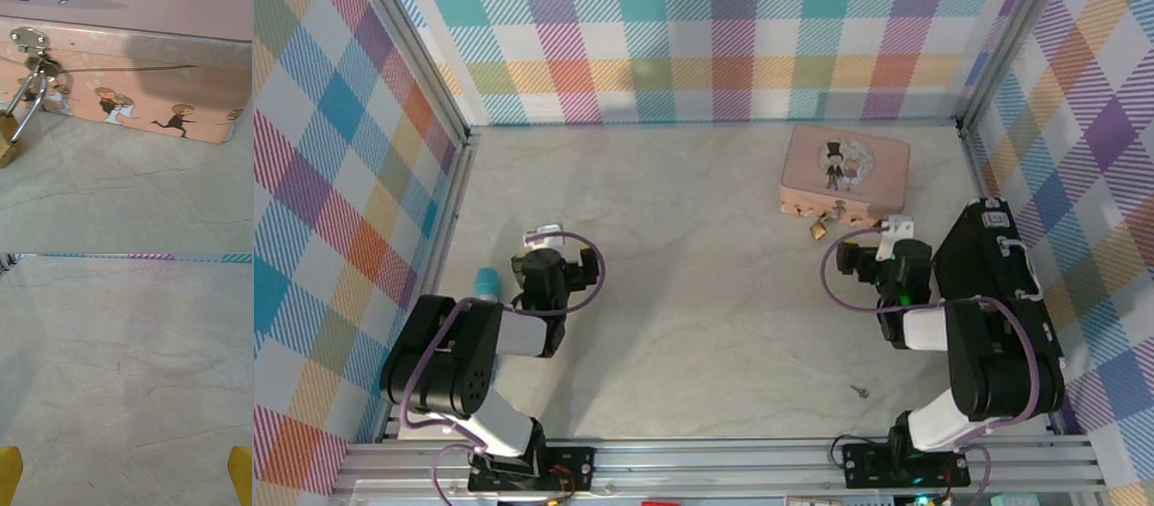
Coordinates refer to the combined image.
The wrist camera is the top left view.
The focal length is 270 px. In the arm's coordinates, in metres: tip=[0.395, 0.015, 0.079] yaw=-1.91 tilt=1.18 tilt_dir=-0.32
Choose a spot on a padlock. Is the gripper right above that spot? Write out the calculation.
Padlock: at (2, 143)
Going straight down, the gripper lands at: (133, 247)
Error right in the image ~ -0.079 m
Error up in the image ~ 0.054 m
Image right, in the arm's axes = (cos(yaw), sin(yaw)) = (cos(-1.91), sin(-1.91)) = (-0.333, -0.943)
Image up, in the arm's axes = (-sin(yaw), cos(yaw)) = (0.943, -0.333)
Move = error right * image right + error up * image up = -0.079 * (-0.333, -0.943) + 0.054 * (0.943, -0.333) = (0.077, 0.057) m
Goal = tip + move = (0.395, 0.015) + (0.077, 0.057) = (0.472, 0.072) m
Distance to move = sqrt(0.077**2 + 0.057**2) = 0.096 m
Lined up (within 0.02 m)? 0.096 >= 0.02, so no
